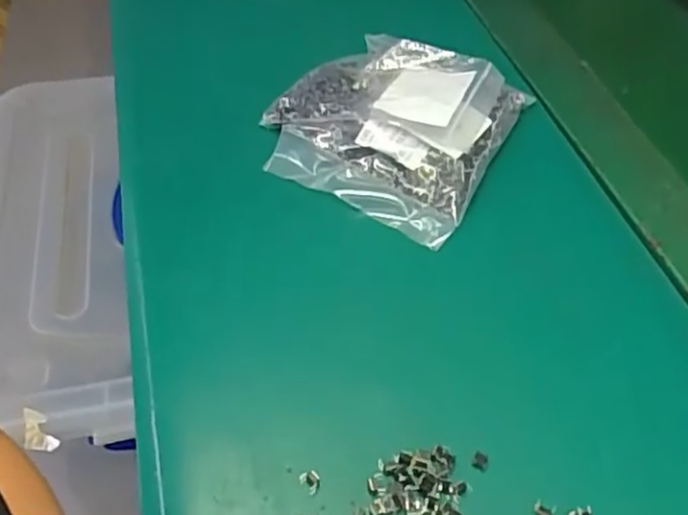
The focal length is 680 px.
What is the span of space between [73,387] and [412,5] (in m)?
0.640

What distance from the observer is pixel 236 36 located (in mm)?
1128

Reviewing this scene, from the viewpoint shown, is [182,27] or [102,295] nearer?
[102,295]

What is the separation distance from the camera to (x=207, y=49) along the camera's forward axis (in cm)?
120.6

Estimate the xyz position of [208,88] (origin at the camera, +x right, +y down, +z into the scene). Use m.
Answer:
(-0.236, -0.295, 1.196)

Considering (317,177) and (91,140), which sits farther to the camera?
(91,140)

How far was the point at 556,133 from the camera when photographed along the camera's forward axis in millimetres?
481

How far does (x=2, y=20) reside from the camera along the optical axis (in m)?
1.960

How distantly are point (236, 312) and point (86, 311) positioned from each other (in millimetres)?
239

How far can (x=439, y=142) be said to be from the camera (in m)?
0.429

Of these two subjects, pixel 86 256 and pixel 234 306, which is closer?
pixel 234 306

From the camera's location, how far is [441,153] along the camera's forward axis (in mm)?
428

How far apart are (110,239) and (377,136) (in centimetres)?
52.3

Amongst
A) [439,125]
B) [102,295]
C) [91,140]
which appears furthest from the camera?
[91,140]

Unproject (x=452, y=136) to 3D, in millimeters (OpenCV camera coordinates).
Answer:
(67, -75, 427)

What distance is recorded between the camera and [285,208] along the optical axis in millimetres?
654

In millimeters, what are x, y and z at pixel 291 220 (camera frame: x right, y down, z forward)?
(-50, -35, 651)

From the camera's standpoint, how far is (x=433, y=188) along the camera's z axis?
42.6 centimetres

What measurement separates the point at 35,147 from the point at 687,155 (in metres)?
0.911

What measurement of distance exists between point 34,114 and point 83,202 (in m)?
0.220

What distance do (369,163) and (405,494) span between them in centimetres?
21.0

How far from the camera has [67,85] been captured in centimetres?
104.9

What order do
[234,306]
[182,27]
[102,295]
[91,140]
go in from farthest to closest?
1. [182,27]
2. [91,140]
3. [102,295]
4. [234,306]
